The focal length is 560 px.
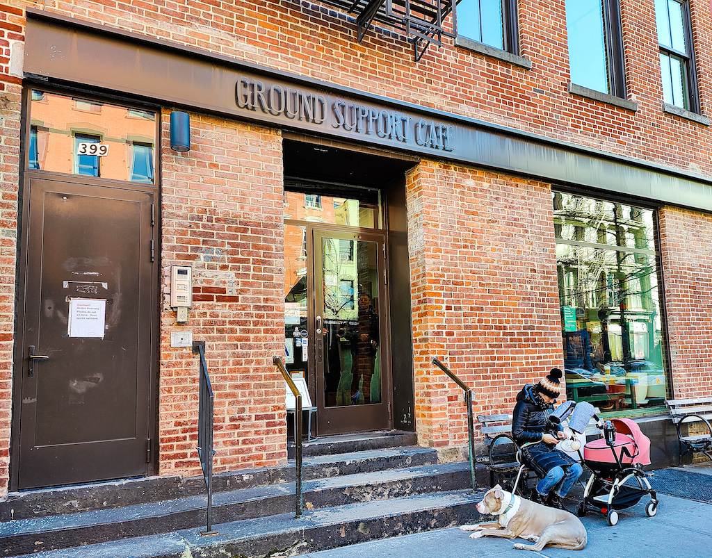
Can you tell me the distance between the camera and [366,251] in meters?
7.02

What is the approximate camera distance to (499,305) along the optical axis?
22.6 ft

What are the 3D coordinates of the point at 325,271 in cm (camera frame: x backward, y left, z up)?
(-664, 36, 9)

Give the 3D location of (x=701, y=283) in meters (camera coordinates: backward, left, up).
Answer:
(-9.03, -5.54, -0.08)

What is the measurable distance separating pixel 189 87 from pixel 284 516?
151 inches

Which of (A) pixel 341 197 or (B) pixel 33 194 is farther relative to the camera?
(A) pixel 341 197

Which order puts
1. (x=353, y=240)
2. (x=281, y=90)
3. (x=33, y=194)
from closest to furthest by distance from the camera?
(x=33, y=194) → (x=281, y=90) → (x=353, y=240)

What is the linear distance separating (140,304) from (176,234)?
0.68 m

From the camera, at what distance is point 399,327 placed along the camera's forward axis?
6.81 metres

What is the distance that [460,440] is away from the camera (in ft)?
20.8

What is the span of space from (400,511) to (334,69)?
447cm

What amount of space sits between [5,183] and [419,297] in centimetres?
415

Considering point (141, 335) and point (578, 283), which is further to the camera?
point (578, 283)

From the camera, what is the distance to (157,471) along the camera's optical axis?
4777mm

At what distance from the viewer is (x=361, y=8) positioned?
6.26m

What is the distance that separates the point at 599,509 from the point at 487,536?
1.33 metres

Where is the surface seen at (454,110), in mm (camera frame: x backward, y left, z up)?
(-6848, -1194, 2042)

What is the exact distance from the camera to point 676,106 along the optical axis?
9.25 m

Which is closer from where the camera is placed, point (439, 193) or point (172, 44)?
point (172, 44)

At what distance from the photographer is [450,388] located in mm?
6371

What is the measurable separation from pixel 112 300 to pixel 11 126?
1.57 m

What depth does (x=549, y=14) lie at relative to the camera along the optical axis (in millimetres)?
7973

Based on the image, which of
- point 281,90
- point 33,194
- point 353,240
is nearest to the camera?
point 33,194
